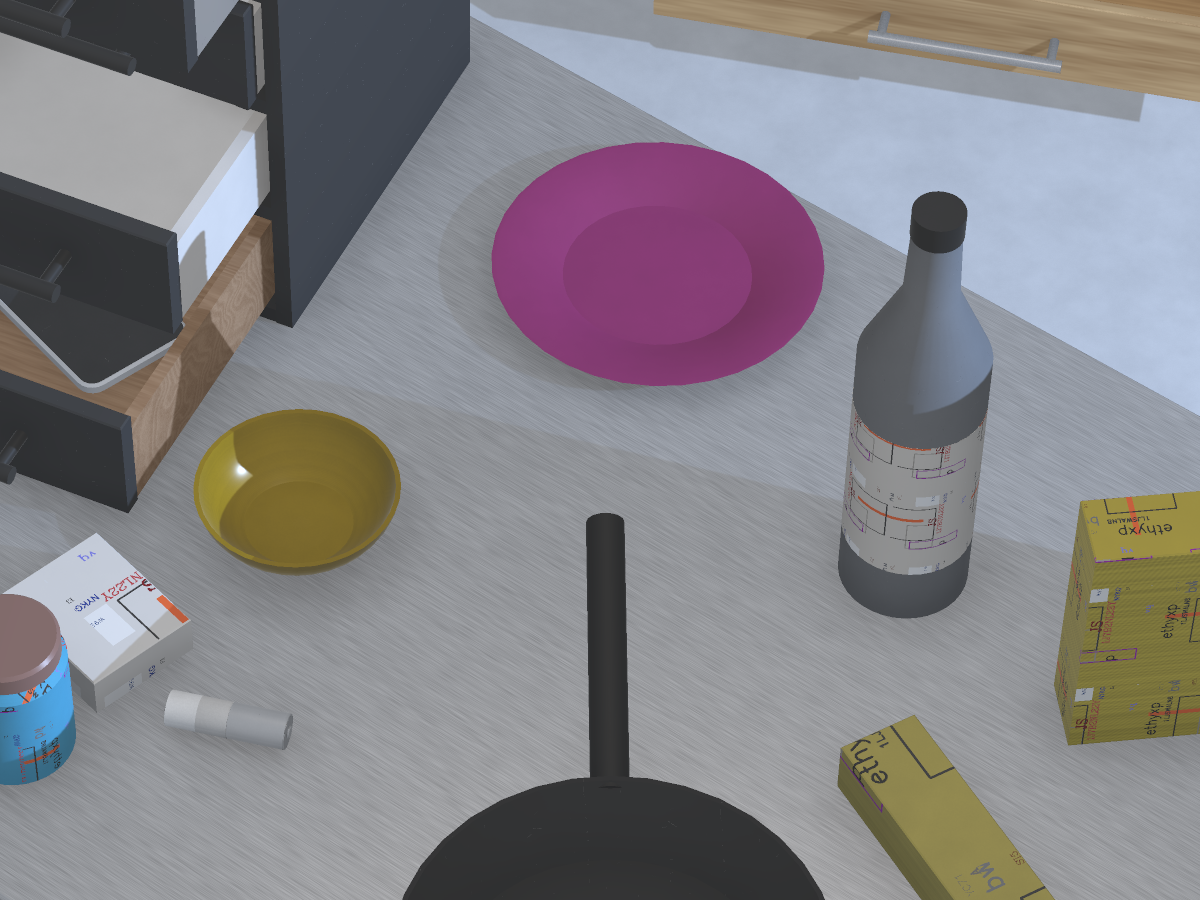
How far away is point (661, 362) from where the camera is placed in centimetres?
289.8

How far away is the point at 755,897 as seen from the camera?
2.64m

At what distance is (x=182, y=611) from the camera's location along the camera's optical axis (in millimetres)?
2781

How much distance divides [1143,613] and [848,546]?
204 millimetres

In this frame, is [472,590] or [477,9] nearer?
[472,590]

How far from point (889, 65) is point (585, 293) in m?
1.46

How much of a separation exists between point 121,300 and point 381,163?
0.853ft

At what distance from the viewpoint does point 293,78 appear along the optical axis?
2.78 m

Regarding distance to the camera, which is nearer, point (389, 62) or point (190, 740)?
point (190, 740)

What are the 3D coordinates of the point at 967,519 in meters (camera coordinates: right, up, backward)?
(0.209, -0.040, -2.746)

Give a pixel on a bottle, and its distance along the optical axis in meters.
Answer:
(917, 429), 2.662 meters

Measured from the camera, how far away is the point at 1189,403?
161.46 inches

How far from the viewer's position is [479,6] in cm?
440.1

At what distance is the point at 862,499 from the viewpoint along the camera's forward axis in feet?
8.95

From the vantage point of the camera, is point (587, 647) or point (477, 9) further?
point (477, 9)

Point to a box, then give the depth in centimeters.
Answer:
[108,620], 274.1 centimeters

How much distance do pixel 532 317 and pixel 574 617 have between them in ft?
0.73

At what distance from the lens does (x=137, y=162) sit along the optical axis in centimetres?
287.2

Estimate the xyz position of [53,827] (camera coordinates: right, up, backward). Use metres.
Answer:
(-0.304, -0.210, -2.680)
